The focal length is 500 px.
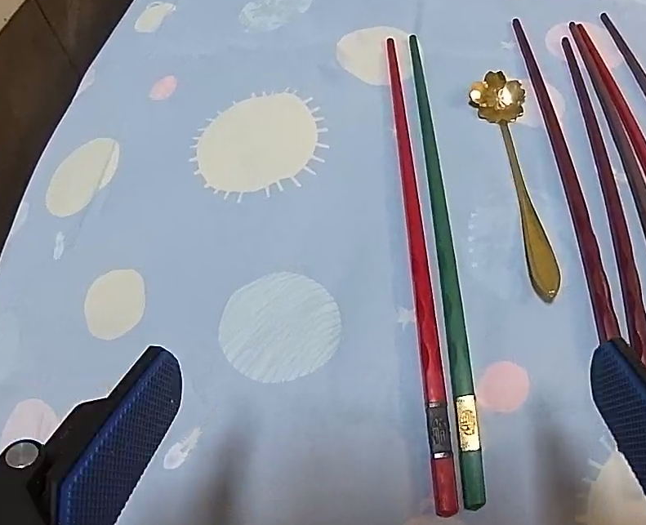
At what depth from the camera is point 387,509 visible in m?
0.155

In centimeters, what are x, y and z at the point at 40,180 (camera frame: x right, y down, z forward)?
(-17.0, -4.3, 26.4)

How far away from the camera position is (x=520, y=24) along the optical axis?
0.251 m

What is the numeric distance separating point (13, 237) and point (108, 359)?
0.110 metres

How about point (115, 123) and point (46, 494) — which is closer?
point (46, 494)

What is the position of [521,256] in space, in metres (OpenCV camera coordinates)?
(0.078, -0.001, 0.189)

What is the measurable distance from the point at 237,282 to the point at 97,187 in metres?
0.107

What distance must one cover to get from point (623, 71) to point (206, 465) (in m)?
0.278

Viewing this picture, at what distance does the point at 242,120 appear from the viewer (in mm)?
252

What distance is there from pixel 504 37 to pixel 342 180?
0.133 metres

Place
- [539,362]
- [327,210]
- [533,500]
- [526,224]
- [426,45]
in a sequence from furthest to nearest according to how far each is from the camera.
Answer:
[426,45] → [327,210] → [526,224] → [539,362] → [533,500]

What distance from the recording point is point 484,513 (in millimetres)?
147

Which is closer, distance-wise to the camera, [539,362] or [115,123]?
[539,362]

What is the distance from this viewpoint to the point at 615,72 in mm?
226

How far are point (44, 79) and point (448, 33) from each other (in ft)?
1.346

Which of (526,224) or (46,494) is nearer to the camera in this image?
(46,494)

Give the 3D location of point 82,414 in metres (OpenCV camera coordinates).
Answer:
(-0.047, 0.031, 0.088)

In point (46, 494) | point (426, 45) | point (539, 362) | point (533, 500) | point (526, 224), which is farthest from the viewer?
point (426, 45)

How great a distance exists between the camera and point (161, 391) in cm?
11.0

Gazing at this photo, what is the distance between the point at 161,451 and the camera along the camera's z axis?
0.582ft

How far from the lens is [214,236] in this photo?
221 millimetres

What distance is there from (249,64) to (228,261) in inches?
5.07

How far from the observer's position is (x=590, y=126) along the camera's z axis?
8.22 inches
